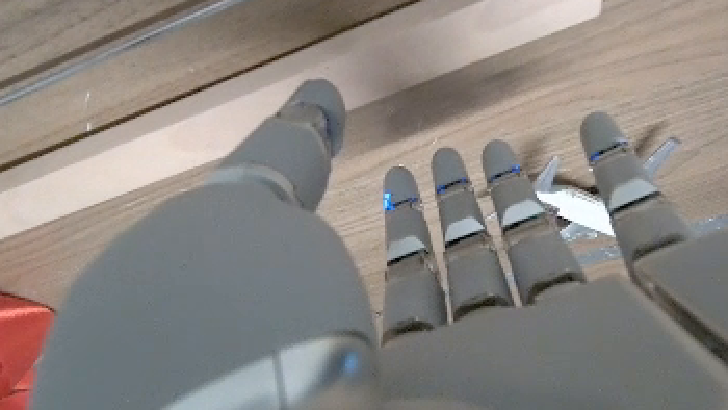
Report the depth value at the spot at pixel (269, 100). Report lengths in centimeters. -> Roughly 20.1cm.
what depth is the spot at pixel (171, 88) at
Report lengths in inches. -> Roughly 8.2in.
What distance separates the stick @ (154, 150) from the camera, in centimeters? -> Roughly 21.7cm.
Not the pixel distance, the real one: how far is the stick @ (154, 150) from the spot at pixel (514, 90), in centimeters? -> Roughly 17.1cm.
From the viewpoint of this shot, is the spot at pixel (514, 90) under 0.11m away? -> No.
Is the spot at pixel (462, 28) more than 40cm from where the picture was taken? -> No.
